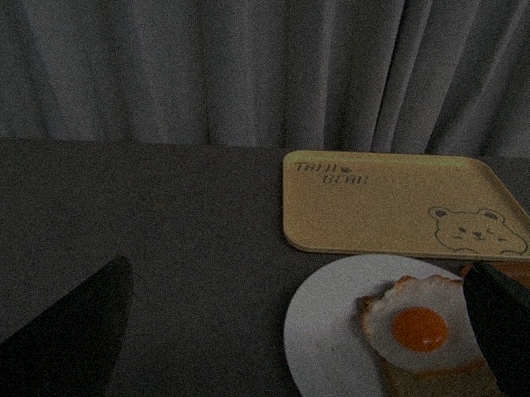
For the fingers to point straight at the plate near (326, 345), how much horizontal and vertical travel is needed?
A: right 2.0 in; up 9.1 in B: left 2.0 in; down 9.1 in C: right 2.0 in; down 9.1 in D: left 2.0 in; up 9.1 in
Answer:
C
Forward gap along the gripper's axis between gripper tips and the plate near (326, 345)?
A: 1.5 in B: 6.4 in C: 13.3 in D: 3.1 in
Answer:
B
